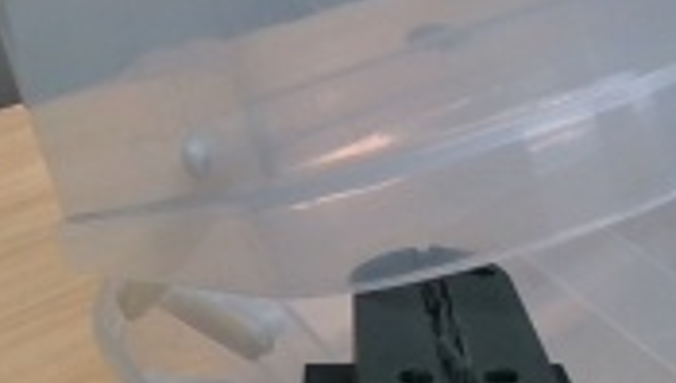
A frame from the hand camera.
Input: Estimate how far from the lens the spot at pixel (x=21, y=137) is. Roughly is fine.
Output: 49 cm
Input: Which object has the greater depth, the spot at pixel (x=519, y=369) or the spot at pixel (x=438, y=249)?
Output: The spot at pixel (x=438, y=249)
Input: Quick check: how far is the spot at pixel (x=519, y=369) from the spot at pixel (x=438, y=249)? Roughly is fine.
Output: 3 cm
